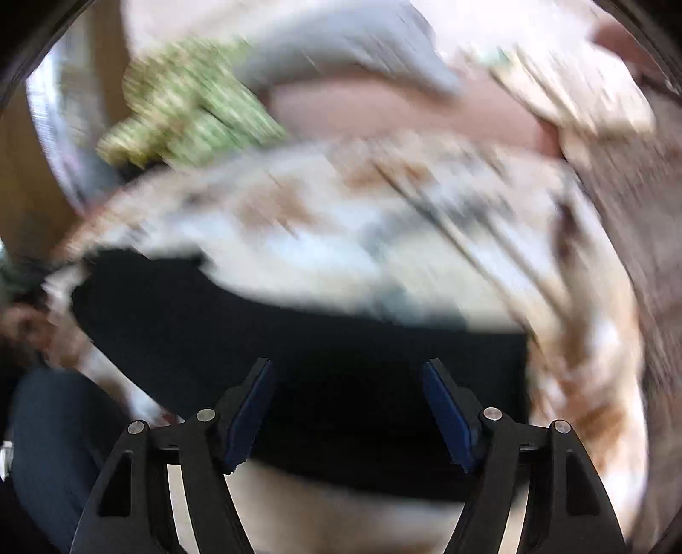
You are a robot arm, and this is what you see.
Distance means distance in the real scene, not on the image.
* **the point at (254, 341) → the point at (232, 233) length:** 18.3 centimetres
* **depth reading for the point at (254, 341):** 18.0 centimetres
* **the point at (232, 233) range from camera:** 30.4 centimetres
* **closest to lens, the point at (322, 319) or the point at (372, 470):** The point at (372, 470)
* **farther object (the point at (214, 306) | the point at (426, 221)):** The point at (426, 221)
